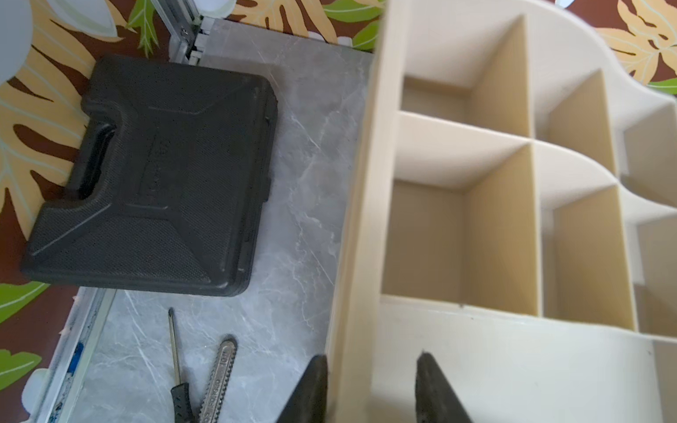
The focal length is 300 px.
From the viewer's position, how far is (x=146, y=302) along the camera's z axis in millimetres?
346

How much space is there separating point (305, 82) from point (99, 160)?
253 mm

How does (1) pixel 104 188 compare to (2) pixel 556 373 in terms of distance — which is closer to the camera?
(2) pixel 556 373

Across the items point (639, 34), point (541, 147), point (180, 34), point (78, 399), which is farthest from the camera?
point (180, 34)

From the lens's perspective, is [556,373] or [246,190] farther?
[246,190]

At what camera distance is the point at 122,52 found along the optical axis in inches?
15.18

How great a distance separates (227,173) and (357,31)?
11.19 inches

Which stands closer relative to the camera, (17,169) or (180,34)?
(17,169)

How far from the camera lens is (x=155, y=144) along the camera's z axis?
1.062ft

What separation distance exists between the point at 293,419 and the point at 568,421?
0.457 ft

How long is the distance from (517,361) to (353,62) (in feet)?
1.348

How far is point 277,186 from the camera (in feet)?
1.256

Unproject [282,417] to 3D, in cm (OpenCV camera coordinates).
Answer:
(-1.3, 4.5, 7.1)

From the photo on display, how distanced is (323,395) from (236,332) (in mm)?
284

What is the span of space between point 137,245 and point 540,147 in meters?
0.329

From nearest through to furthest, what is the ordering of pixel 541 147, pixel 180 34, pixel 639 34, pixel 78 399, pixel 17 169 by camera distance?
pixel 541 147
pixel 17 169
pixel 78 399
pixel 639 34
pixel 180 34

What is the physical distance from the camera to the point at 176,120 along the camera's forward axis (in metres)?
0.331

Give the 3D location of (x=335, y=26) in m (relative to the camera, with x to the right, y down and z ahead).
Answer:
(-0.002, -0.257, 0.437)

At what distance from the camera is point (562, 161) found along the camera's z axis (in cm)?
12.2

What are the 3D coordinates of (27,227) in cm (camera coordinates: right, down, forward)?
(-28.9, 1.4, 31.2)

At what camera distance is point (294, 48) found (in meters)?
0.437

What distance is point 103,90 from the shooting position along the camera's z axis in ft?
1.105

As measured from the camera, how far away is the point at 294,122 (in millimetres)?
407
